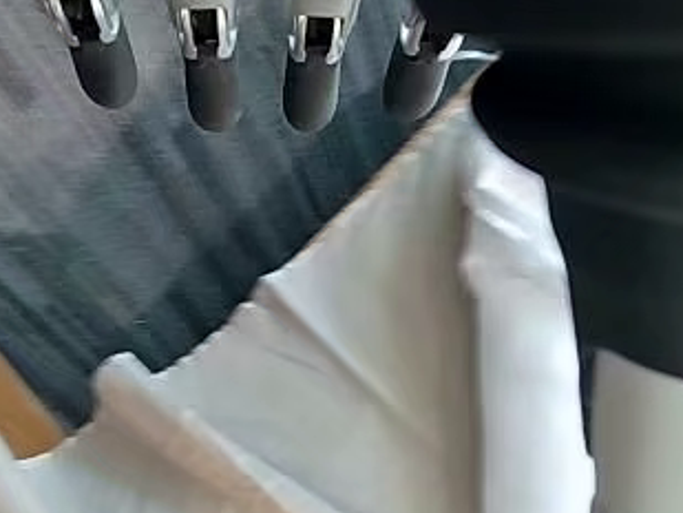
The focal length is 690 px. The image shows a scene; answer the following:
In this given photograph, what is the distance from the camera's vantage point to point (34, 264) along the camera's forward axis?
2.241 feet

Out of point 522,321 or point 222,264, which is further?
point 222,264

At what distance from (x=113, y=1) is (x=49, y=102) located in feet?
1.745

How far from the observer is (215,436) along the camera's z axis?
1.342 feet

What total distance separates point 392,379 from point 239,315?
4.85 inches

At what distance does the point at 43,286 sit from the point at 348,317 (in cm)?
38.7

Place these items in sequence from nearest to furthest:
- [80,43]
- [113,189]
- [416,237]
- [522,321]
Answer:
1. [80,43]
2. [522,321]
3. [416,237]
4. [113,189]

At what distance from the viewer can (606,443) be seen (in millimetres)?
79

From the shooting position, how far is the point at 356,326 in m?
0.470

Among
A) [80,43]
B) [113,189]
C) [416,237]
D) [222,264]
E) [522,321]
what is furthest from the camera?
[222,264]

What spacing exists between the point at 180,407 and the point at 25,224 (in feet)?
1.108

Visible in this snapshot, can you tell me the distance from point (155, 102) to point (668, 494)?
0.687m

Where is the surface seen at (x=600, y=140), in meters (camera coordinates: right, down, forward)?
(0.022, -0.010, 0.060)

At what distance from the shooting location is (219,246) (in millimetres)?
838

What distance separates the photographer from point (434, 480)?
1.313 ft

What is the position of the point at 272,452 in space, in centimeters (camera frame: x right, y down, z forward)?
(-4.2, 11.9, 41.6)

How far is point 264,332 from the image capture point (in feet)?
1.564

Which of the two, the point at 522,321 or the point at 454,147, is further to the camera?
the point at 454,147

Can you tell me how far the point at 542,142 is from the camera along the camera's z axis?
64mm

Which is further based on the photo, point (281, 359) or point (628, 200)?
point (281, 359)

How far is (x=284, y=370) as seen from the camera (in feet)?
1.483

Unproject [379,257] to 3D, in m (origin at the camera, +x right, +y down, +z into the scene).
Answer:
(0.027, 0.001, 0.509)

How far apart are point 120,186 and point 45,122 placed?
10.4cm
